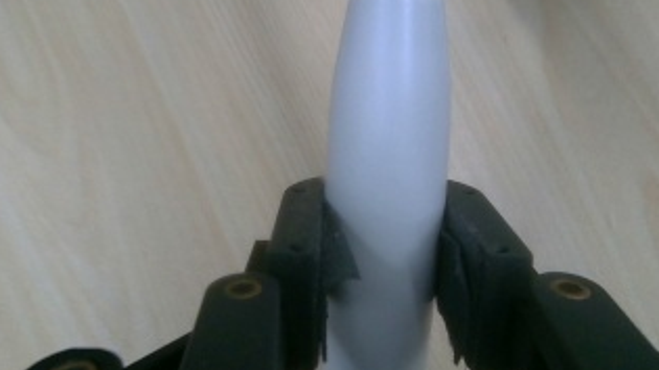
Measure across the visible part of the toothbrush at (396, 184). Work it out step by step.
Physical size ≈ 2.2 cm
Edge pixels: (326, 180), (443, 187)
Apparent size = √((443 − 326)² + (187 − 180)²) = 117 px
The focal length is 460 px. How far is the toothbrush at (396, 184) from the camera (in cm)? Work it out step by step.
Distance from the camera = focal length × physical size / apparent size = 460 × 2.2 / 117 = 8.6 cm
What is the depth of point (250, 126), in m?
0.173
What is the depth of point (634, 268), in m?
0.162
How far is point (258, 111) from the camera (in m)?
0.174
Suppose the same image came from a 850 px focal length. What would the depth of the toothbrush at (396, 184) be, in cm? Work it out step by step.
Distance from the camera = focal length × physical size / apparent size = 850 × 2.2 / 117 = 16.0 cm
